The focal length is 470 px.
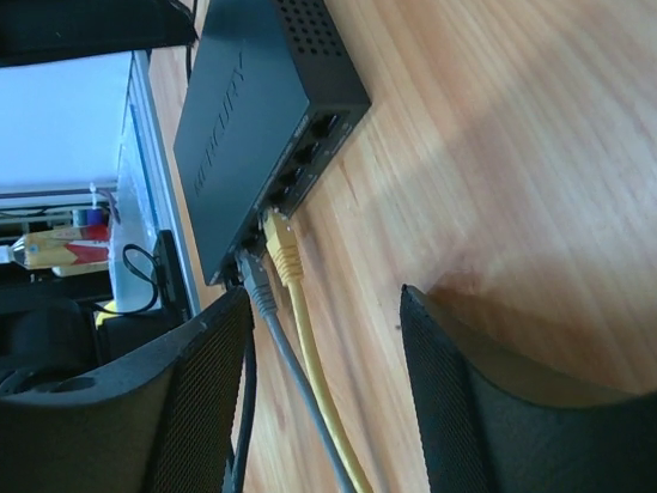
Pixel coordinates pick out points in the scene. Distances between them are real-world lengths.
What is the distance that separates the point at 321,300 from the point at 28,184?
616 millimetres

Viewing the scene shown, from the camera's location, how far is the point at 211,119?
23.0 centimetres

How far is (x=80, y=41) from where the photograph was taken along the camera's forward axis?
0.580 ft

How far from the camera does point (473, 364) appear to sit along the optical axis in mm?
82

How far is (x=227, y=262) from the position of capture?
0.815 feet

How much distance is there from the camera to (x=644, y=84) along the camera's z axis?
8.7 cm

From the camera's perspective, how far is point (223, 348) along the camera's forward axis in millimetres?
110

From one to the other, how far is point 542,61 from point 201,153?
0.189 metres

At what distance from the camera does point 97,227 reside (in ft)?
2.898

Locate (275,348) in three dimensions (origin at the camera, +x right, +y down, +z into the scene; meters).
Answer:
(-0.029, 0.057, 0.261)

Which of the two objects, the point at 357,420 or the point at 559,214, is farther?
the point at 357,420

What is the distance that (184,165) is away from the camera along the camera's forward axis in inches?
11.11

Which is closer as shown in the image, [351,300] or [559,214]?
[559,214]

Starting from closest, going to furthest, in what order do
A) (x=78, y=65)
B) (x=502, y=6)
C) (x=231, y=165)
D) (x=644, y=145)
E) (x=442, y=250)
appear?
(x=644, y=145)
(x=502, y=6)
(x=442, y=250)
(x=231, y=165)
(x=78, y=65)

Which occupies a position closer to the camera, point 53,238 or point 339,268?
point 339,268

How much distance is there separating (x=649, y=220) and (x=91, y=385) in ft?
0.340

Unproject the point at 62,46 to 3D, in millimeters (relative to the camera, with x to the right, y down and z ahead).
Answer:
(-103, -78, 175)

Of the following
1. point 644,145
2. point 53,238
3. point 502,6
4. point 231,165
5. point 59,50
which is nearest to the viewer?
point 644,145

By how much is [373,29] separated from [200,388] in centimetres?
12.5

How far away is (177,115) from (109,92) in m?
0.227

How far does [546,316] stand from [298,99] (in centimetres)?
9.9

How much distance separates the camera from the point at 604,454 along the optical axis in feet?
0.148

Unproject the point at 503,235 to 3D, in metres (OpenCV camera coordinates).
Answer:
(0.045, -0.003, 0.120)
